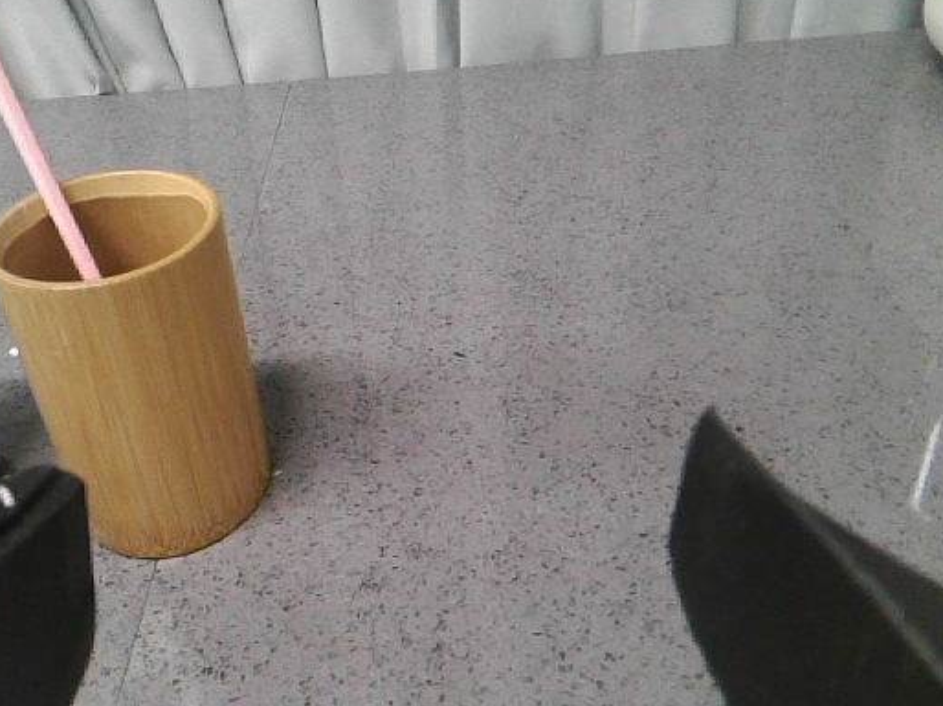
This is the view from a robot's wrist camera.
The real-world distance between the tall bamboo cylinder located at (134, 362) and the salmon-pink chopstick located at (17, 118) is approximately 10.2 cm.
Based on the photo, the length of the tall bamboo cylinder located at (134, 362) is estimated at 15.0 cm.
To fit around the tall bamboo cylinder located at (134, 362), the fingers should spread 7.7 cm.
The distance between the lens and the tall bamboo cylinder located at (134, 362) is 30.1 cm.
